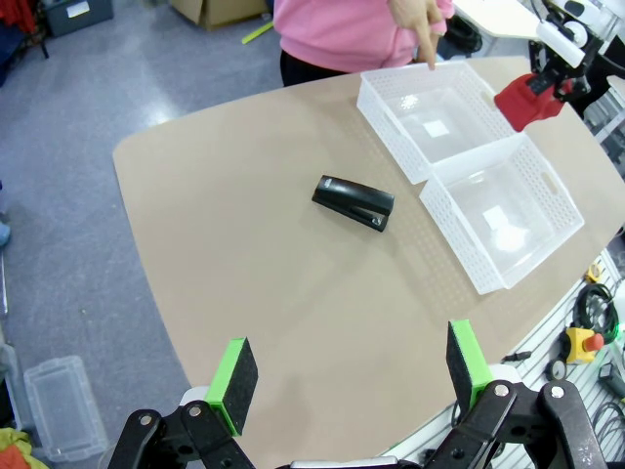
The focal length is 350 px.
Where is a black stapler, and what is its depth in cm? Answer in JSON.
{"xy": [365, 204], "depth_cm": 49.6}
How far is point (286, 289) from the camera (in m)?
0.473
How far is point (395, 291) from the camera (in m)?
0.500
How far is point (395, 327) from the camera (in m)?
0.477
